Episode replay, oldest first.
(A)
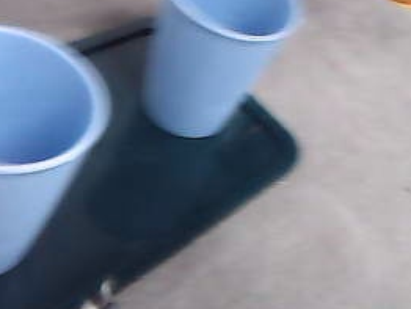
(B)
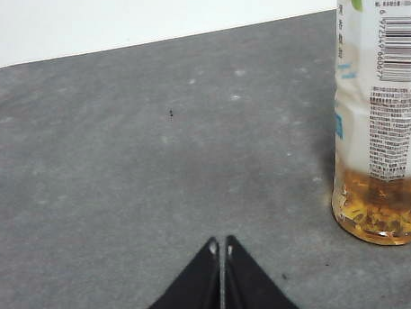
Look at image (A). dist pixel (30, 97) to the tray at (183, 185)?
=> 5.0 inches
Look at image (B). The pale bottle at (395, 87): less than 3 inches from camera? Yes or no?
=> No
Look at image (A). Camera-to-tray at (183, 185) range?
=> Close to 18.4 inches.
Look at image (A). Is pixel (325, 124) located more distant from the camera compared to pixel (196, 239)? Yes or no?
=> Yes
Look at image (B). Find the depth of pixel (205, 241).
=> Estimated at 11.4 inches.
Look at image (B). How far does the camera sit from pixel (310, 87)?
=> Looks like 18.2 inches.
